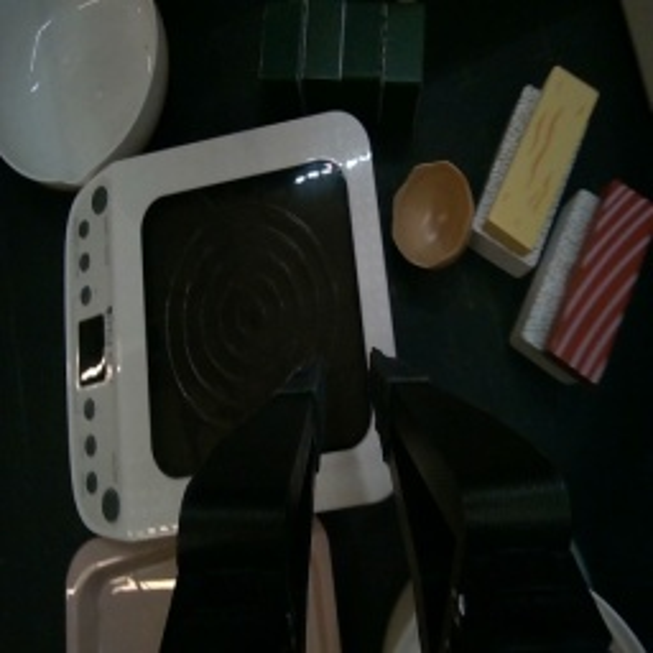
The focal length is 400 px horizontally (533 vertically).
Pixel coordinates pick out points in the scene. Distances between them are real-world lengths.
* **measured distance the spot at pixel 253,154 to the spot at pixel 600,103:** 22.2 cm
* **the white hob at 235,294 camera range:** 22.4 cm
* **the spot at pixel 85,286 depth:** 23.3 cm
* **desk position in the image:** 460,77
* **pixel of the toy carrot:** not in view
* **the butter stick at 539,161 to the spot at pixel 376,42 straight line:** 10.5 cm
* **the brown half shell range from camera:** 23.6 cm
